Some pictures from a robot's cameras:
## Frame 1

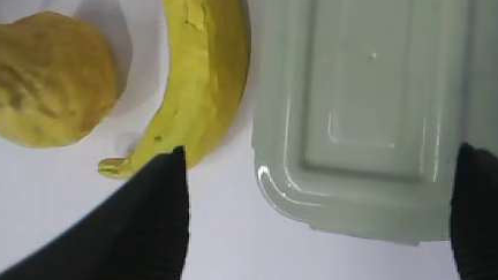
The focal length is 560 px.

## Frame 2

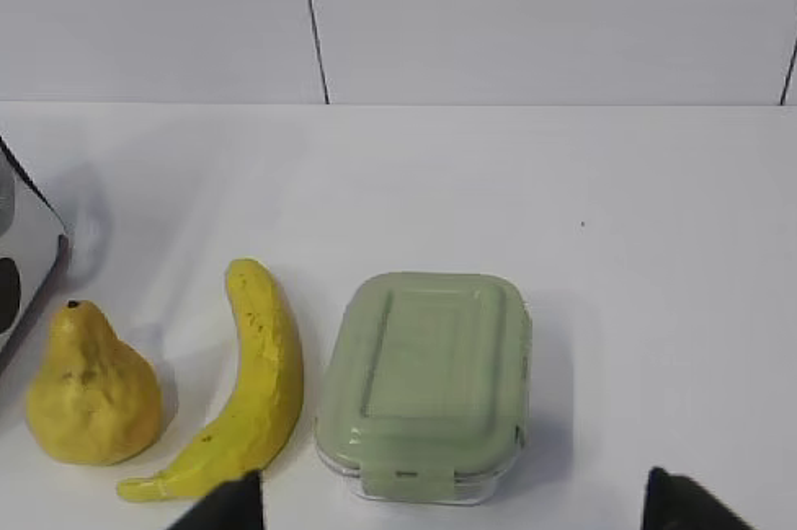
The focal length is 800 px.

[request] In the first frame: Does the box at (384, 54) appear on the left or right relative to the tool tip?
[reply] right
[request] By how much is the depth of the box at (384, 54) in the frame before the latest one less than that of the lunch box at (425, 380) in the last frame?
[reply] 7.1 inches
